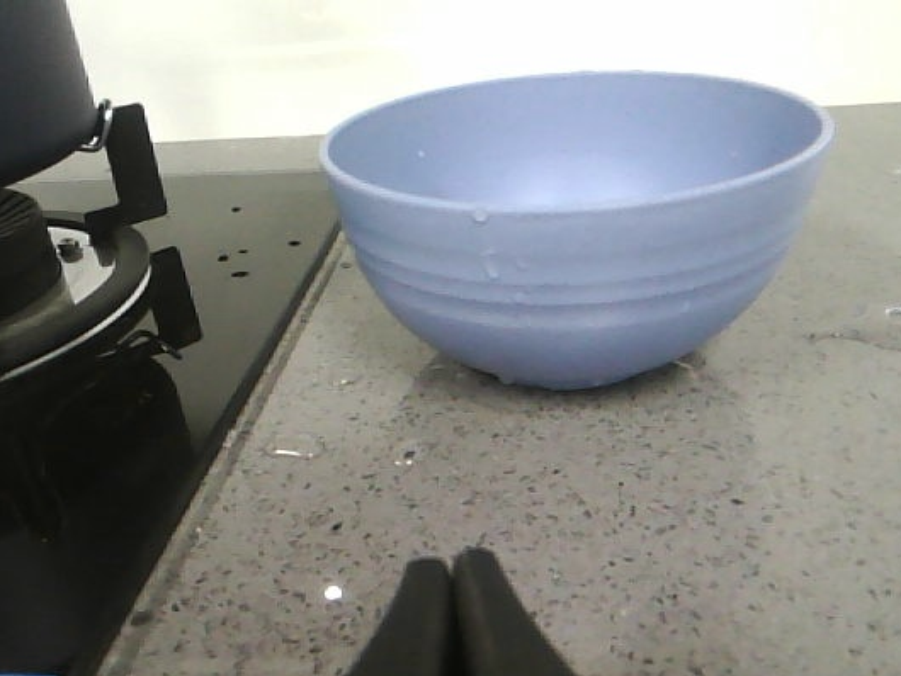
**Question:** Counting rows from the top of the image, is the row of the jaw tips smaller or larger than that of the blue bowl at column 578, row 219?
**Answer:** larger

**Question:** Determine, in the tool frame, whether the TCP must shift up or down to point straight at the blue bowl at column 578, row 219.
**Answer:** up

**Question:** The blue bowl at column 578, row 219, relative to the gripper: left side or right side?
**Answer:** right

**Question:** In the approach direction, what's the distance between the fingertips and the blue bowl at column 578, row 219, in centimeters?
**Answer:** about 9.0 centimeters

